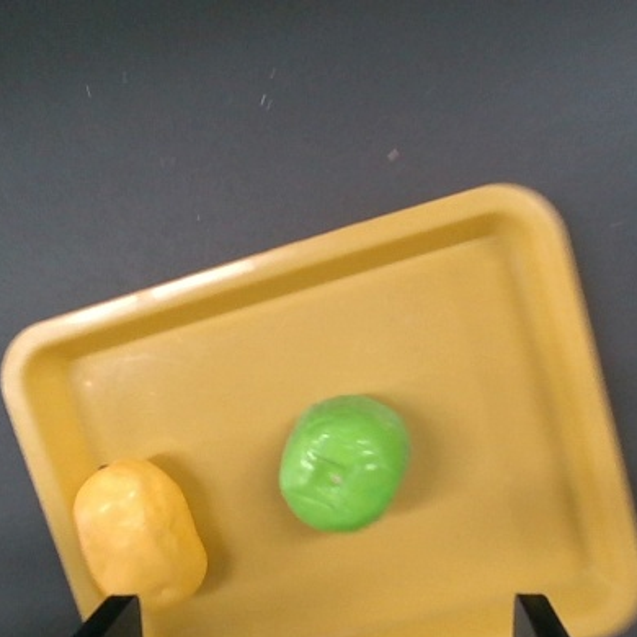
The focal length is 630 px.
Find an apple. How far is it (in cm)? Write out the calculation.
Pixel: (345, 463)
Endpoints: (312, 526), (375, 400)
Apparent size = √((375 − 312)² + (526 − 400)²) = 141 px
Actual size ≈ 7.6 cm
Distance from the camera = focal length × actual size / apparent size = 630 × 7.6 / 141 = 34.0 cm
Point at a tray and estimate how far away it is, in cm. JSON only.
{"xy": [567, 425], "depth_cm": 36.1}
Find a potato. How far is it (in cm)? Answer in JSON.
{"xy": [139, 533], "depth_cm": 34.3}
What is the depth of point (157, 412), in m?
0.385
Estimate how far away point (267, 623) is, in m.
0.399
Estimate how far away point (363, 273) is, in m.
0.368
